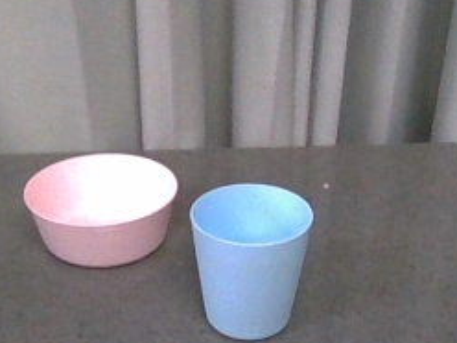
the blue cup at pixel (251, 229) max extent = 0.10 m.
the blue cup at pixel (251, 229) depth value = 0.51 m.
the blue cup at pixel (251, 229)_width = 0.07 m.
